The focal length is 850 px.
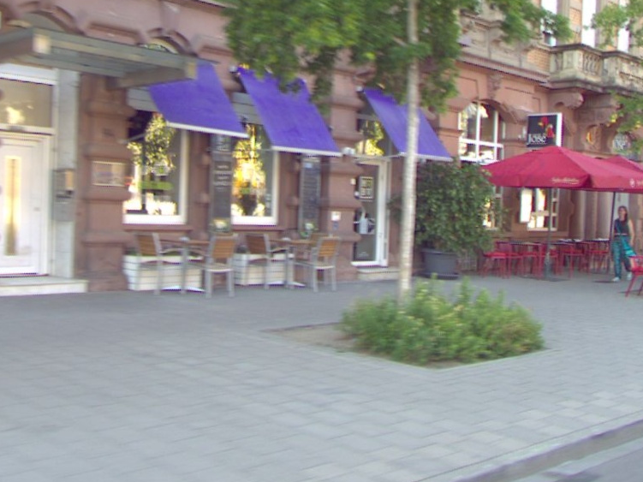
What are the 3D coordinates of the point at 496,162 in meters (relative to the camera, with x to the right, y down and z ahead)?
(3.58, -1.60, 18.56)

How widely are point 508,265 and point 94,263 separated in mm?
11403

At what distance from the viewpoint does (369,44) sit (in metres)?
9.42

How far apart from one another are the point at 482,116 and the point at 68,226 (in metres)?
11.1

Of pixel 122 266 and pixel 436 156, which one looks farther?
pixel 436 156

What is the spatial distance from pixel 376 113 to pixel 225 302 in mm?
7026

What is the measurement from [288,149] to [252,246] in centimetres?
214

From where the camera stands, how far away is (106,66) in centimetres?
1138

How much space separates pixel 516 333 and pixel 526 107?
12398mm

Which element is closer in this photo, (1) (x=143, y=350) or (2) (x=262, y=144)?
(1) (x=143, y=350)

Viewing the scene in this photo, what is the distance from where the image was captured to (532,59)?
20934 millimetres

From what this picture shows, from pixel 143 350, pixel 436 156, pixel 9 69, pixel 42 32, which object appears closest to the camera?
pixel 143 350

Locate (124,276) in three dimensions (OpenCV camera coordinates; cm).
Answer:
(-292, 51, 1233)

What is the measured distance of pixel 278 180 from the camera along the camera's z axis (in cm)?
1534

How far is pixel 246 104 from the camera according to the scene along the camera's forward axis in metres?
14.6

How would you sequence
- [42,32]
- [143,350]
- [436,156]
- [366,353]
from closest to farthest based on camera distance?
[143,350] < [366,353] < [42,32] < [436,156]

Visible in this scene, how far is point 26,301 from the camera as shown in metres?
9.98

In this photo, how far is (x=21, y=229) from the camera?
1200 cm

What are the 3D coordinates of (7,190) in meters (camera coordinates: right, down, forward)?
(-4.53, -0.70, 11.76)

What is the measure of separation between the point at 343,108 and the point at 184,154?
3.53 metres

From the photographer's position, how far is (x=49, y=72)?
12107 mm

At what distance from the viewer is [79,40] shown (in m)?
9.66

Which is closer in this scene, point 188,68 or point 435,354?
point 435,354
